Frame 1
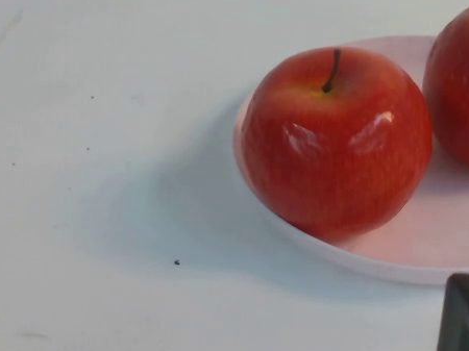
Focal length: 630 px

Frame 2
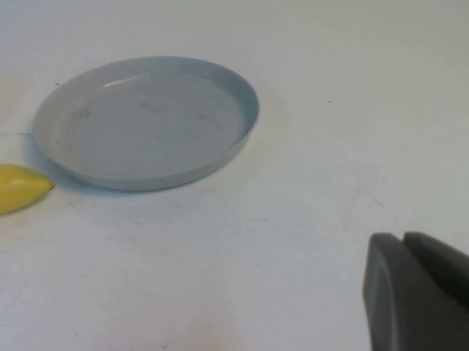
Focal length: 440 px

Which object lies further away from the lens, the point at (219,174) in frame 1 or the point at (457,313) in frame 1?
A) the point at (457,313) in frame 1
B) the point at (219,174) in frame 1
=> B)
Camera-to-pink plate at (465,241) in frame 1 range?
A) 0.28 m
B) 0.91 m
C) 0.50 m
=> A)
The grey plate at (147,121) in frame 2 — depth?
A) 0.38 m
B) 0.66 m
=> A)
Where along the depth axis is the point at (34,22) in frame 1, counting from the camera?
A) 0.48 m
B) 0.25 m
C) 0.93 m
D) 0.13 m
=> A)
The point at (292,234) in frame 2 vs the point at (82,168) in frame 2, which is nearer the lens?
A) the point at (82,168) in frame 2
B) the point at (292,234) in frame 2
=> B)
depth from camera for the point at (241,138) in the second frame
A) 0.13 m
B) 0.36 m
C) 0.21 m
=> B)
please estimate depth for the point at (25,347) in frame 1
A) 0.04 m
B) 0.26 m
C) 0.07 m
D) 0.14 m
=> B)
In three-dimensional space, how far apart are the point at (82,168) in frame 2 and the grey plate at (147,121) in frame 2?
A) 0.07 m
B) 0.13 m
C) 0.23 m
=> A)
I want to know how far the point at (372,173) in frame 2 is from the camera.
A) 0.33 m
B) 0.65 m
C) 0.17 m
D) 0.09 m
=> A)
